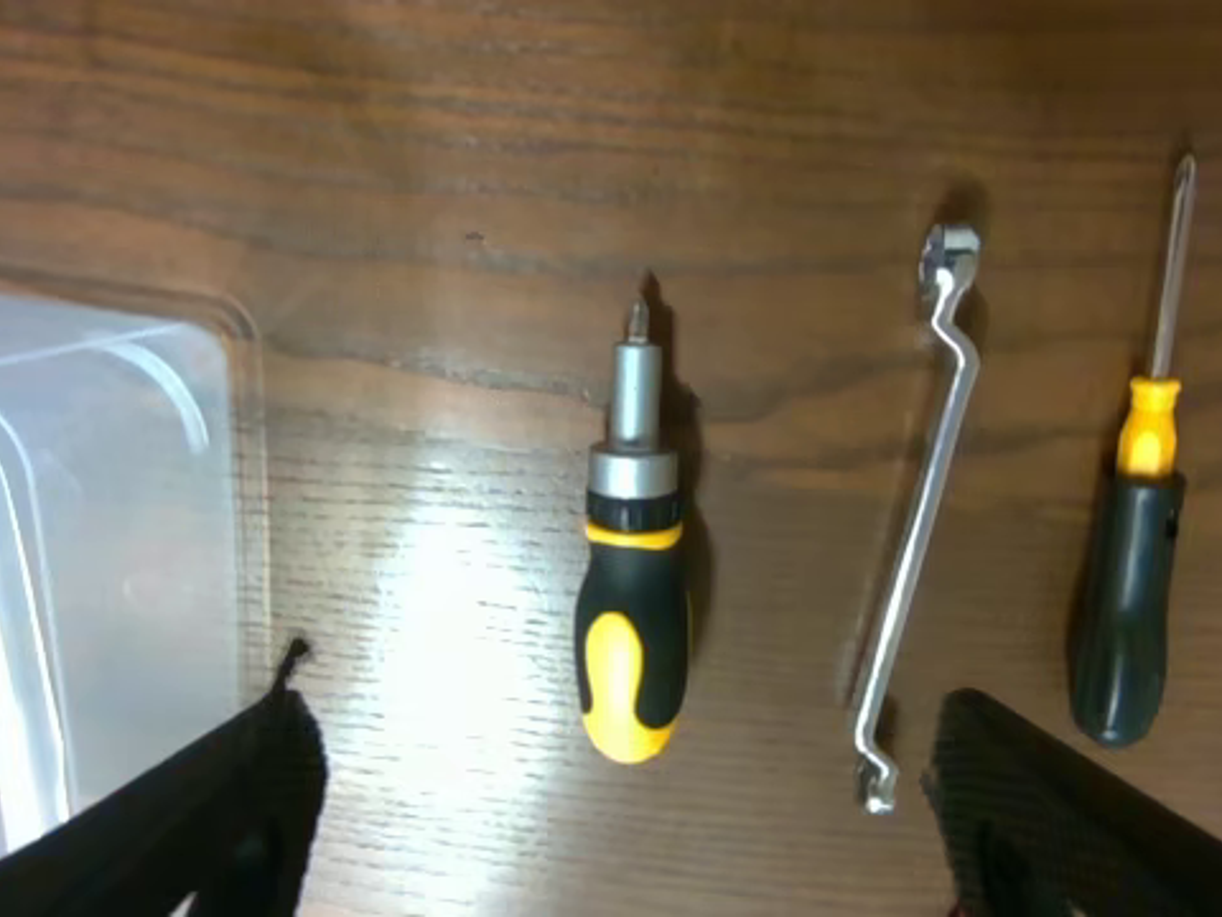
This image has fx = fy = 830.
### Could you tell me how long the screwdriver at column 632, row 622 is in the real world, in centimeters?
I'd say 11.7 centimetres.

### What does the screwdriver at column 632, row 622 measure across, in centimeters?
Maybe 2.3 centimetres.

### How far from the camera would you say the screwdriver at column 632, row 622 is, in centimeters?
The camera is 20.3 centimetres from the screwdriver at column 632, row 622.

